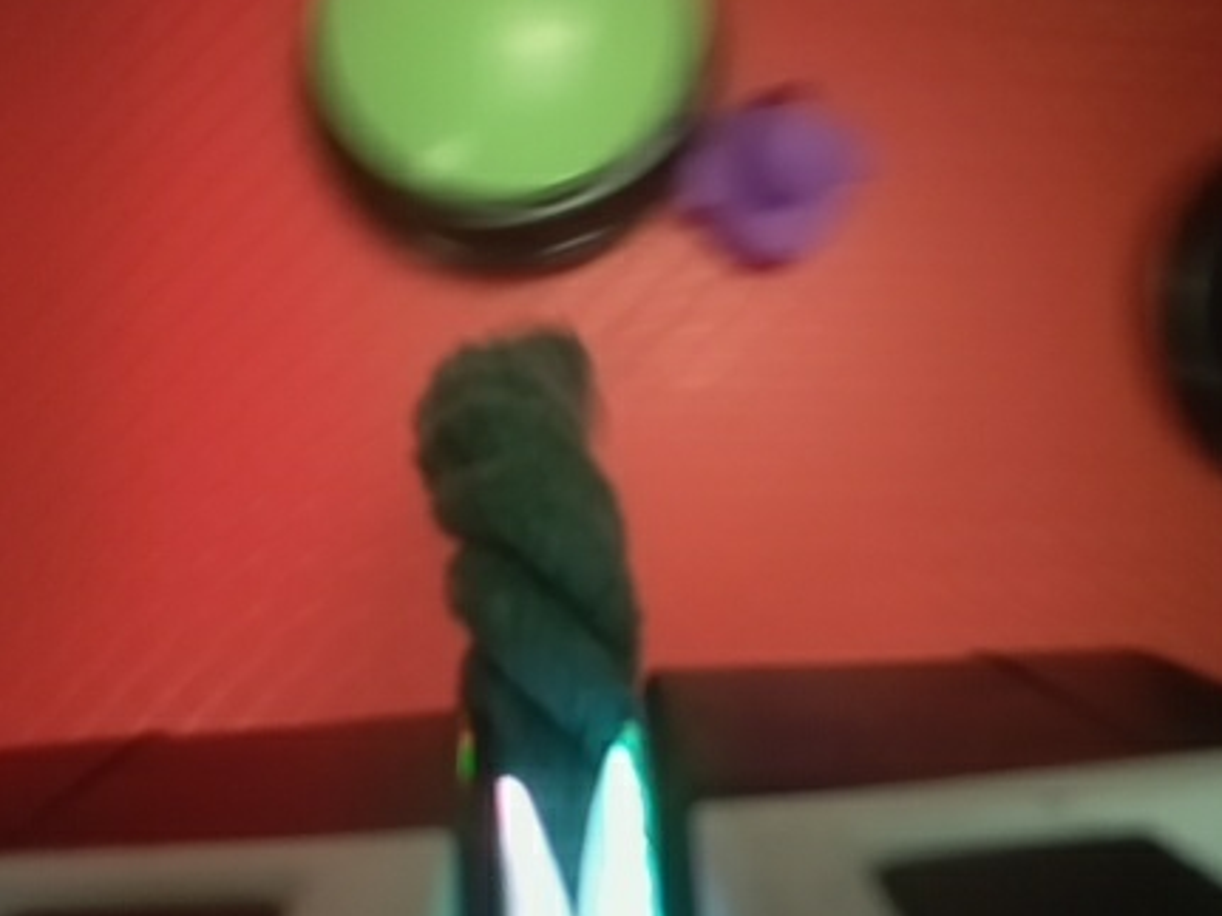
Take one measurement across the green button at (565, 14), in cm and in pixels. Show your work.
Actual size ≈ 7.2 cm
Edges: (313, 14), (710, 14)
Size in the image = 710 − 313 = 397 px
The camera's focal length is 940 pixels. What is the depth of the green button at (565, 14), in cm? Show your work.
Distance from the camera = focal length × actual size / size in the image = 940 × 7.2 / 397 = 17.0 cm
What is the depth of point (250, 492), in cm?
19.9
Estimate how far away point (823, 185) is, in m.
0.18
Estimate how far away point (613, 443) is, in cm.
20.2
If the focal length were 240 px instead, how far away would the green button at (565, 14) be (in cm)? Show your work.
Distance from the camera = focal length × actual size / size in the image = 240 × 7.2 / 397 = 4.4 cm
